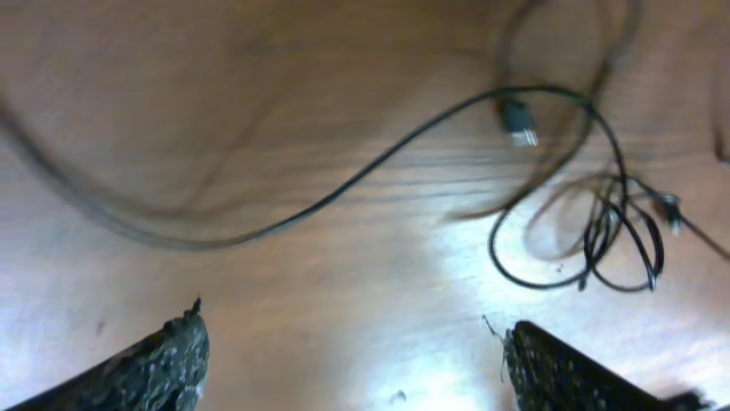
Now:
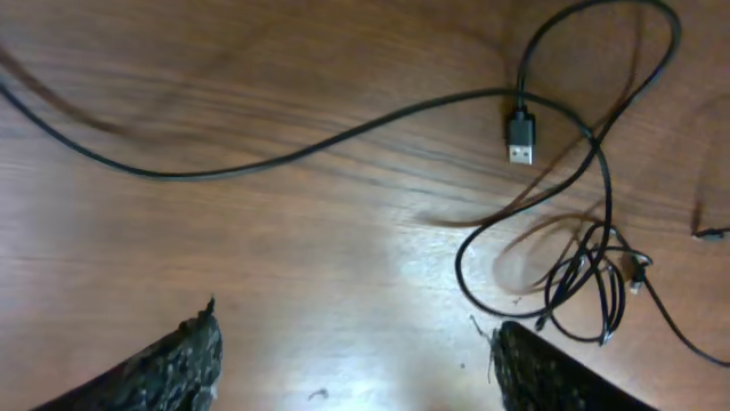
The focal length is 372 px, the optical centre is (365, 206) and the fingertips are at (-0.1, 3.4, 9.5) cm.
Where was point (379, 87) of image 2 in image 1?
[385, 117]
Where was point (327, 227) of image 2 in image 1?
[367, 247]
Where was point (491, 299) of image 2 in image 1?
[532, 274]
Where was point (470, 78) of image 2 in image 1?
[461, 87]
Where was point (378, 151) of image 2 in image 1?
[395, 172]
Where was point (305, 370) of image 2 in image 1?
[380, 377]
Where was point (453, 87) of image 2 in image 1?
[449, 99]
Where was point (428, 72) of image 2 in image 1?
[424, 93]
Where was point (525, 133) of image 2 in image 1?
[520, 119]
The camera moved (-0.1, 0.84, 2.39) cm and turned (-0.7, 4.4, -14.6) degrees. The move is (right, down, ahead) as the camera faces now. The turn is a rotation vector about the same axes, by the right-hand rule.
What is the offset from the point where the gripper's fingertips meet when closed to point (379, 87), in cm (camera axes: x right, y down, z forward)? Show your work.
In image 1: (385, 117)
Lens distortion: small
With the camera's turn undone = (385, 117) rotated by (0.7, -4.4, 14.6) degrees = (379, 117)
Disparity in y = 117 - 87 = 30 px
Pixels from centre = 117 - 206 = -89 px
Depth = (focal length * move down - pixels from centre * move ahead) / disparity = (372 * 0.84 - (-89) * 2.39) / 30 = (312.48 - (-212.71)) / 30 = 525.19 / 30 = 17.5 cm
Right of the camera = (x - centre x) * depth / focal length = (379 - 365) * 17.5 / 372 = 0.7 cm
Down from the camera = (y - centre y) * depth / focal length = (87 - 206) * 17.5 / 372 = -5.6 cm
Offset = (right, down, depth) - fingertips = (0.7, -5.6, 17.5) - (-0.1, 3.4, 9.5) = (0.8, -9.0, 8.0) cm
Between the fingers? no
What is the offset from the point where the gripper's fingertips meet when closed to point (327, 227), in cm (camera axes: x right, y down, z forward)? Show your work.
In image 1: (367, 247)
Lens distortion: small
With the camera's turn undone = (367, 247) rotated by (0.7, -4.4, 14.6) degrees = (329, 238)
Disparity in y = 238 - 227 = 11 px
Pixels from centre = 238 - 206 = 32 px
Depth = (focal length * move down - pixels from centre * move ahead) / disparity = (372 * 0.84 - 32 * 2.39) / 11 = (312.48 - 76.48) / 11 = 236 / 11 = 21.5 cm
Right of the camera = (x - centre x) * depth / focal length = (327 - 365) * 21.5 / 372 = -2.2 cm
Down from the camera = (y - centre y) * depth / focal length = (227 - 206) * 21.5 / 372 = 1.2 cm
Offset = (right, down, depth) - fingertips = (-2.2, 1.2, 21.5) - (-0.1, 3.4, 9.5) = (-2.1, -2.2, 12.0) cm
Between the fingers? no
